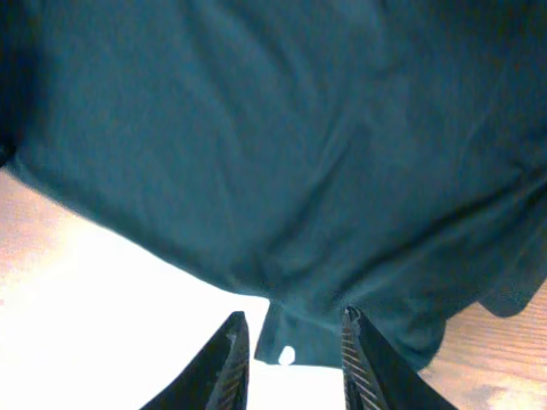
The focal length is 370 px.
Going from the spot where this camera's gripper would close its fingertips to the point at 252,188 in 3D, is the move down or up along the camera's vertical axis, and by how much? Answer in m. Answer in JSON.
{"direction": "up", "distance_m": 0.050}

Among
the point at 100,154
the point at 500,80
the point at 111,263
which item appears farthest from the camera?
the point at 111,263

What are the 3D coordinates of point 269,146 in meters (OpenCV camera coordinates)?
(-0.003, -0.053, 0.337)

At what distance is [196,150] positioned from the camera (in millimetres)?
342

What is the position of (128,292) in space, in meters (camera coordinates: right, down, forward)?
(-0.145, 0.087, 0.378)

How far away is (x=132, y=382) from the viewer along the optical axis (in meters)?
0.398

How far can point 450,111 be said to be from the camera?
31.7 cm

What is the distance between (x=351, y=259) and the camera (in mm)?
335

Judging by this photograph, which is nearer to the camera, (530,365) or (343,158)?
(343,158)

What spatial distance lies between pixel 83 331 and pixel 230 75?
29.9 centimetres

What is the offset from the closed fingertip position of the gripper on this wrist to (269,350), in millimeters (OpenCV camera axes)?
(-8, 109, 271)

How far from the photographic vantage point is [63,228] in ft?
1.213

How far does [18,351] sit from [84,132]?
247 millimetres

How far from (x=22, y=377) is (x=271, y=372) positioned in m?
0.269

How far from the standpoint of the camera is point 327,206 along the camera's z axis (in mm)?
336

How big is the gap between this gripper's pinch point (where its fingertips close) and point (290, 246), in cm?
25.1

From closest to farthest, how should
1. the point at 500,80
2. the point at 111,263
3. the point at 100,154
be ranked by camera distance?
the point at 500,80, the point at 100,154, the point at 111,263

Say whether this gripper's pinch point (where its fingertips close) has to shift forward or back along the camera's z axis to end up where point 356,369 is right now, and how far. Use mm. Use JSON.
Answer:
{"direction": "back", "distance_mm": 27}

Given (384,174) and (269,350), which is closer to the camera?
(384,174)

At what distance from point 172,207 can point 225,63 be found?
139 mm

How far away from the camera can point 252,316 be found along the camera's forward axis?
1.219ft

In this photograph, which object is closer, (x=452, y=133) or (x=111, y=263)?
(x=452, y=133)

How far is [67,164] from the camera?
1.162 feet

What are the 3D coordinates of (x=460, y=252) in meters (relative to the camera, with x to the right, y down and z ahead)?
(0.171, 0.043, 0.328)

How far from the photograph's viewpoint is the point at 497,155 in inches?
12.56

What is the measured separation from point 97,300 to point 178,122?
199mm

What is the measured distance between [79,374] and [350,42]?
429 mm
